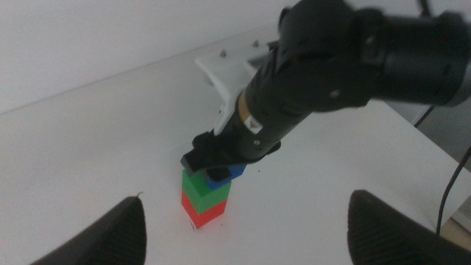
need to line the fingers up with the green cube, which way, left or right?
left
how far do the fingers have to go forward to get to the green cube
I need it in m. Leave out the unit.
0.285
